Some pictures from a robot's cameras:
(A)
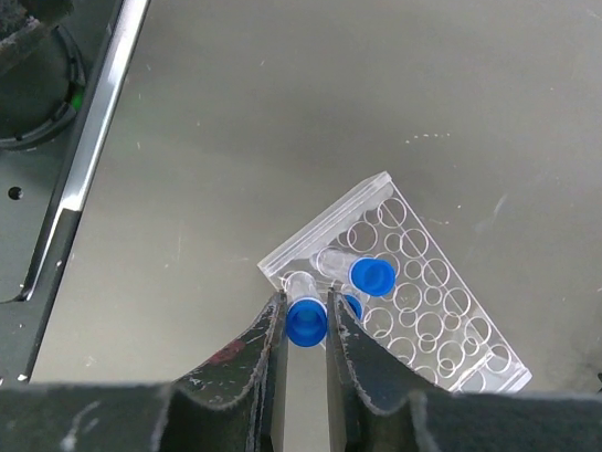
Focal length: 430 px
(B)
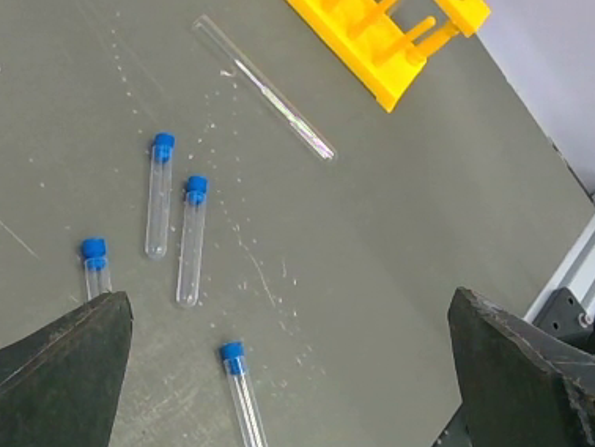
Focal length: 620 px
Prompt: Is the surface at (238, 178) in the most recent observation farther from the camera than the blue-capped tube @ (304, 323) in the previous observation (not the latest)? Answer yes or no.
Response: yes

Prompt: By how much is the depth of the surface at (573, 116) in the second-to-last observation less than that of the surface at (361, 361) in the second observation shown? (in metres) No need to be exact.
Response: 0.17m

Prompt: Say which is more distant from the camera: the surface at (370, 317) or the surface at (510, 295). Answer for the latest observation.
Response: the surface at (510, 295)

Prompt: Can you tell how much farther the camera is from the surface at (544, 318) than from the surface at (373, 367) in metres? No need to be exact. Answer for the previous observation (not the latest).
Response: ~0.17m

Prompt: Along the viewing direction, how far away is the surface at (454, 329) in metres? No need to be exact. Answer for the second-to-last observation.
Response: ~0.24m

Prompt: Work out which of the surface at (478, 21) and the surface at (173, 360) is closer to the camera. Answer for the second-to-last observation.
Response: the surface at (173, 360)

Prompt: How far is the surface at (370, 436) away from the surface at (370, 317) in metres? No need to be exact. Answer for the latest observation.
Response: ~0.09m

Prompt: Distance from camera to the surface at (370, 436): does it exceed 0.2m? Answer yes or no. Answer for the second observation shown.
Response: yes

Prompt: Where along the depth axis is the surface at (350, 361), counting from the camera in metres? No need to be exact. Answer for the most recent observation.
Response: ~0.43m

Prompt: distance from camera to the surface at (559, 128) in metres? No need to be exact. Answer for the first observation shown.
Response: ~0.26m

